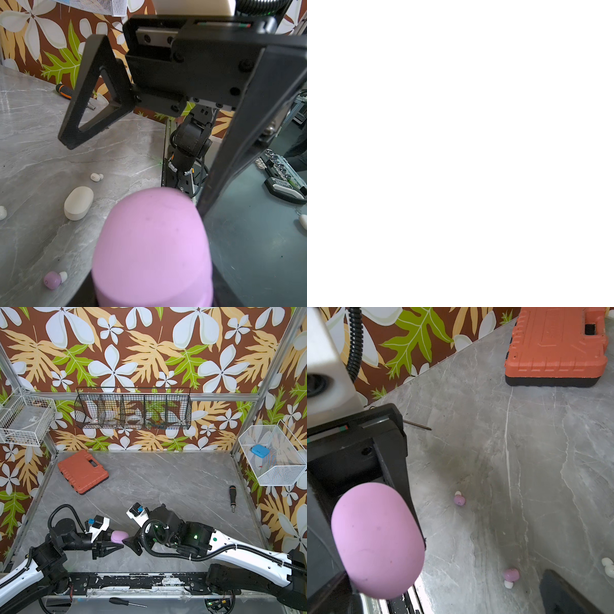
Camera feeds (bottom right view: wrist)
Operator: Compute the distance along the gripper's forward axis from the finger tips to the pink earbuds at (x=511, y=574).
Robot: 4.7 in ahead.
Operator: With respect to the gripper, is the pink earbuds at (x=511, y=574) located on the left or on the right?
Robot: Looks like right.
